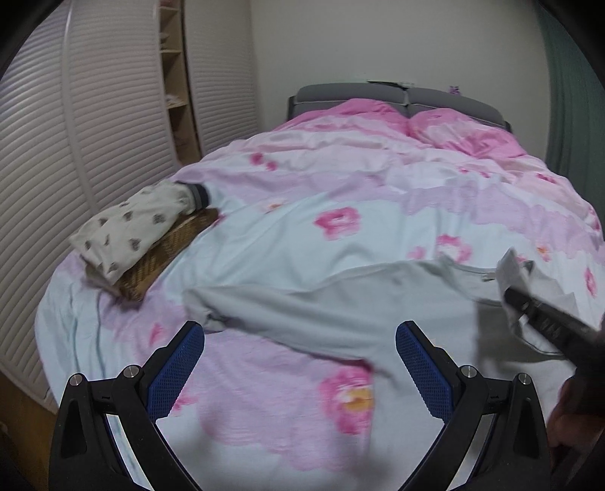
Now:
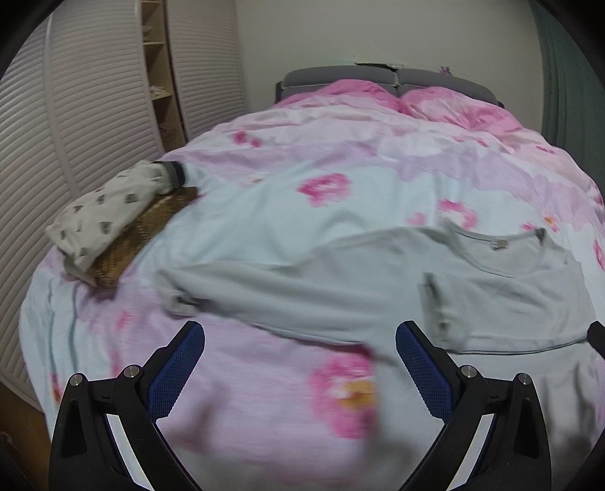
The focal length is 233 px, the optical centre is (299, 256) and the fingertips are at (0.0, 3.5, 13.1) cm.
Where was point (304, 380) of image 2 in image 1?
[317, 387]
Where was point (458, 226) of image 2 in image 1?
[452, 260]
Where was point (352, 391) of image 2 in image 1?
[355, 397]
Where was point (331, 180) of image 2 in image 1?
[343, 214]
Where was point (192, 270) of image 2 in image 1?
[219, 291]
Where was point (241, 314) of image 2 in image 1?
[265, 332]
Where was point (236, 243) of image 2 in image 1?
[258, 267]
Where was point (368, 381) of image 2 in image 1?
[368, 389]
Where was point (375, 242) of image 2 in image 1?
[380, 274]
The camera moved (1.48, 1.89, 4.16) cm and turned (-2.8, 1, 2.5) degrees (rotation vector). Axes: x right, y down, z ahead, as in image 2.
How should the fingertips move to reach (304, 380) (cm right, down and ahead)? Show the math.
Same point in image 1: (317, 387)
Lens distortion: too large to triangulate
Estimated depth: about 16.5 cm
Right of the camera: about 0.4 cm
Down from the camera: about 9.7 cm
From the fingertips = (right, down, depth) - fingertips = (0.4, 9.7, 16.5) - (0.0, 3.5, 13.1) = (0.4, 6.2, 3.4) cm
Between the fingers? no
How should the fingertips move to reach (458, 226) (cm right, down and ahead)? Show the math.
Same point in image 1: (452, 260)
Lens distortion: too large to triangulate
Estimated depth: about 23.2 cm
Right of the camera: about 19.1 cm
Down from the camera: about -3.6 cm
From the fingertips = (right, down, depth) - fingertips = (19.1, -3.6, 23.2) - (0.0, 3.5, 13.1) = (19.1, -7.1, 10.1) cm
Between the fingers? no
